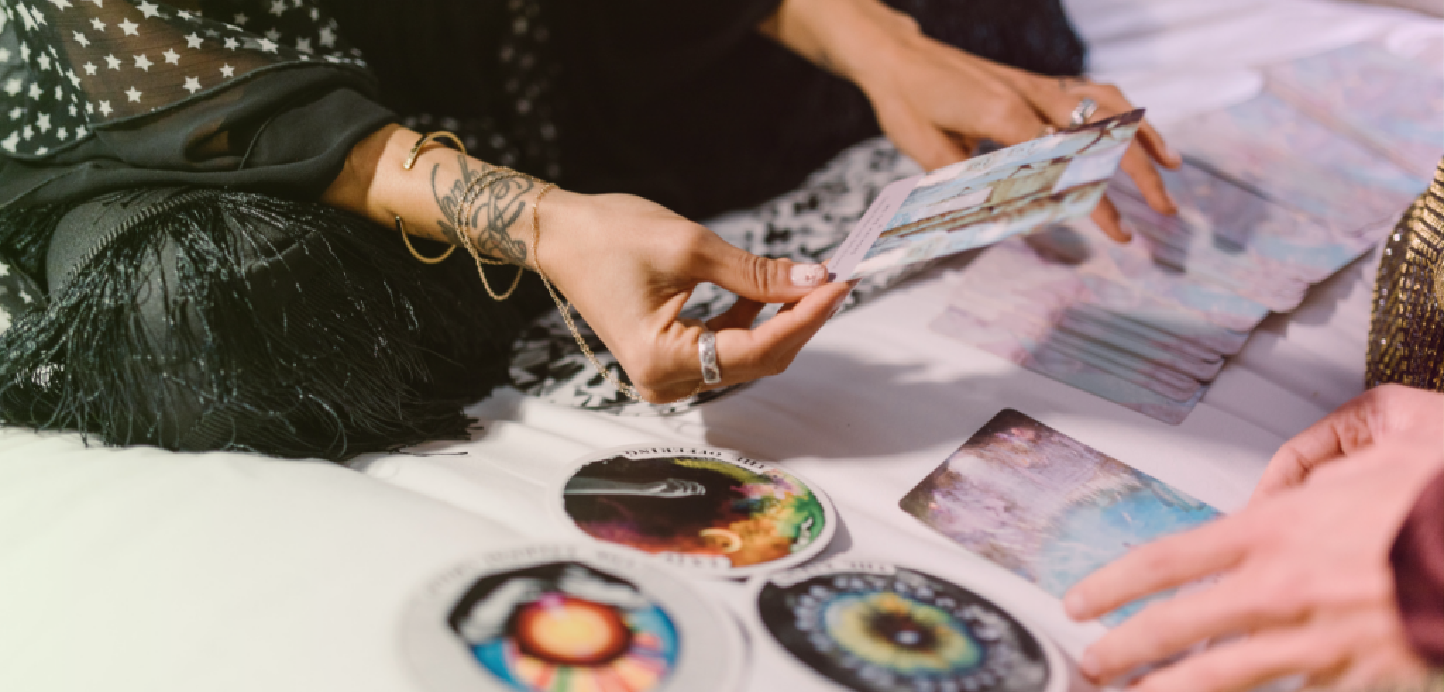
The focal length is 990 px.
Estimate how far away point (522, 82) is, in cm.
44.7
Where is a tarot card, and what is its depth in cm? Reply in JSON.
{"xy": [1048, 505], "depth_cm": 32.0}
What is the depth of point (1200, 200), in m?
0.462
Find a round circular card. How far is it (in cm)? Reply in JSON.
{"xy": [700, 508], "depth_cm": 30.3}
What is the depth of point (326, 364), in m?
0.320
